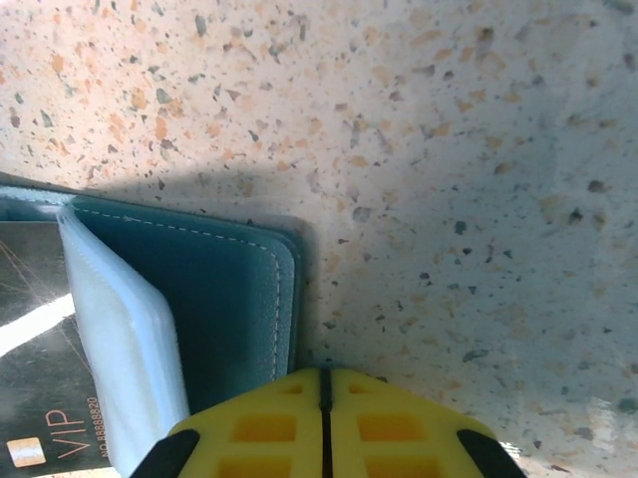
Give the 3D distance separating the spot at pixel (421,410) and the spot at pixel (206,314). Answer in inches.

Estimated: 2.0 inches.

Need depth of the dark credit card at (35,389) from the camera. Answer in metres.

Somewhere near 0.109 metres.

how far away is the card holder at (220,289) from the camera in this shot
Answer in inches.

I'd say 3.4 inches.

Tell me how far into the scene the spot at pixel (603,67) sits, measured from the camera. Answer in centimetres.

Roughly 5.4 centimetres from the viewpoint.

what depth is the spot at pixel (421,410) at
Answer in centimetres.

6.9 centimetres.

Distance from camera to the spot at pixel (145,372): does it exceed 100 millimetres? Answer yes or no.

no

